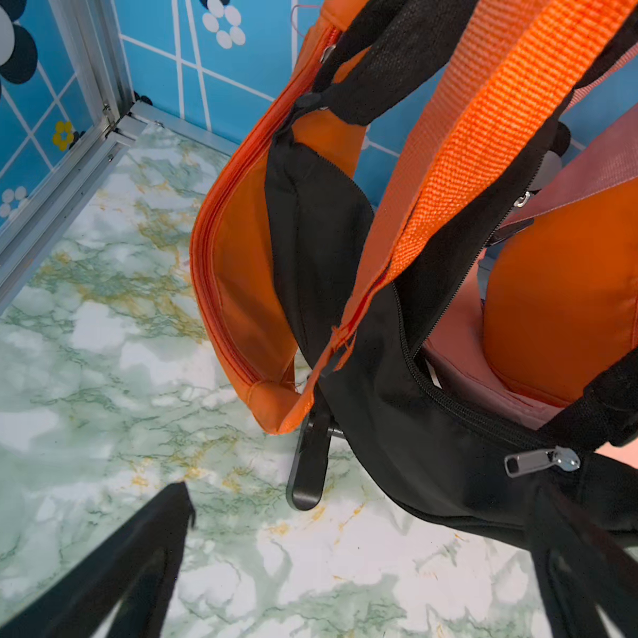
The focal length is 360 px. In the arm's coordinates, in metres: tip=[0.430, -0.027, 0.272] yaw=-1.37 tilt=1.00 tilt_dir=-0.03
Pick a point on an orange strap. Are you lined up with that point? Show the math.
Orange strap: pixel (530, 45)
Spot straight below the gripper: (250, 503)
Gap right in the image ≈ 0.021 m
Gap up in the image ≈ 0.090 m
Image right, in the arm's axes = (cos(yaw), sin(yaw)) = (cos(-1.37), sin(-1.37)) = (0.199, -0.980)
Image up, in the arm's axes = (-sin(yaw), cos(yaw)) = (0.980, 0.199)
Move = gap right * image right + gap up * image up = 0.021 * (0.199, -0.980) + 0.090 * (0.980, 0.199) = (0.092, -0.003) m
Goal = tip + move = (0.430, -0.027) + (0.092, -0.003) = (0.522, -0.030) m
Length of the move = sqrt(0.092^2 + (-0.003)^2) = 0.092 m
Lined up (within 0.02 m)? 0.092 >= 0.02, so no
